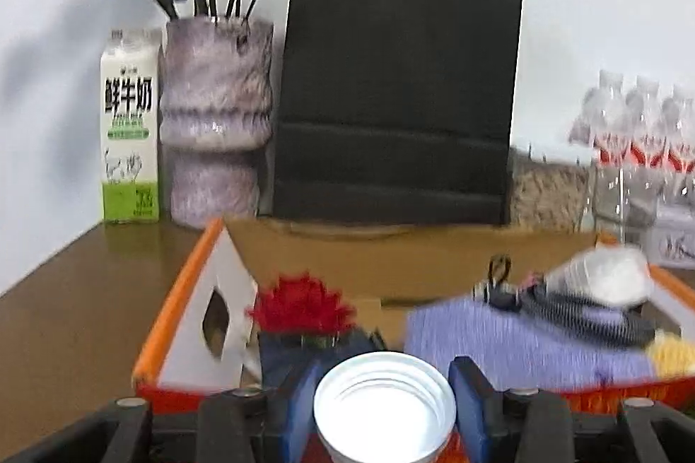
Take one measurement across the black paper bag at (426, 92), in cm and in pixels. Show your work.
Physical size ≈ 25.5 cm
Endpoints: (279, 82), (513, 98)
Apparent size = √((513 − 279)² + (98 − 82)²) = 235 px
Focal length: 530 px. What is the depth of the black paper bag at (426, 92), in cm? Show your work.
Distance from the camera = focal length × physical size ÷ apparent size = 530 × 25.5 ÷ 235 = 57.5 cm
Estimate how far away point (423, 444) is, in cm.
12.3
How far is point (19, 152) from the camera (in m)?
0.66
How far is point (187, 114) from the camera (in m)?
0.54
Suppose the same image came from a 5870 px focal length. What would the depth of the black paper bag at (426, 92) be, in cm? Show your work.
Distance from the camera = focal length × physical size ÷ apparent size = 5870 × 25.5 ÷ 235 = 637.0 cm
